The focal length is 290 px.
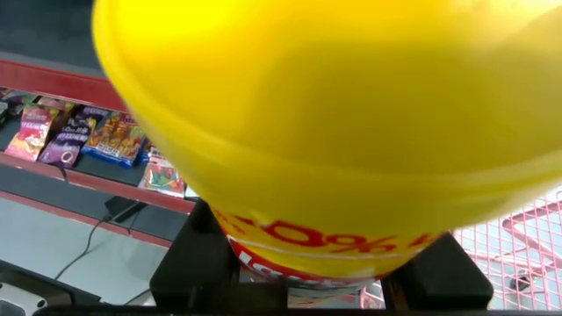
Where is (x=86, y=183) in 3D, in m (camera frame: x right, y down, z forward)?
(-0.539, 0.070, 0.805)

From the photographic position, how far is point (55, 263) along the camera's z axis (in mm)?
1180

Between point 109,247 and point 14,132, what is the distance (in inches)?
21.62

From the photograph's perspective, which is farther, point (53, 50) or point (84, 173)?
point (84, 173)

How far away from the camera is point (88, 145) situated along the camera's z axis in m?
0.789

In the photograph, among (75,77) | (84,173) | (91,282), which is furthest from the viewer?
(91,282)

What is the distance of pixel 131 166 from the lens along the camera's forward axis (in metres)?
0.766

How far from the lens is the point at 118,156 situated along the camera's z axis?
30.07 inches

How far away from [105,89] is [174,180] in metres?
0.405

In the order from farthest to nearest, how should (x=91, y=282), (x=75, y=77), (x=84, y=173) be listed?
(x=91, y=282)
(x=84, y=173)
(x=75, y=77)

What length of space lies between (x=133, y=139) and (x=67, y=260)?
2.549 feet

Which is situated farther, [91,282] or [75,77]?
[91,282]

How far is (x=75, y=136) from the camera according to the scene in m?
0.824

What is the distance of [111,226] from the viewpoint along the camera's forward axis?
1130mm

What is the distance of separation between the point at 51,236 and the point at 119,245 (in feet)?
1.054

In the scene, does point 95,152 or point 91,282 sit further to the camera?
point 91,282

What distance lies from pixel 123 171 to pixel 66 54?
444 mm

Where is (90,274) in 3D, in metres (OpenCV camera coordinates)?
(-0.756, 0.463, 1.150)

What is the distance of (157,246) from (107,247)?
22.1 cm

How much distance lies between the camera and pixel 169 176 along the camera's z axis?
73.9cm

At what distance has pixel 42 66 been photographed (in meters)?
0.371

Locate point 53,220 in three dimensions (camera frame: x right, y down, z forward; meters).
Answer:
(-0.986, 0.270, 1.254)

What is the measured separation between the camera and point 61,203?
1169mm
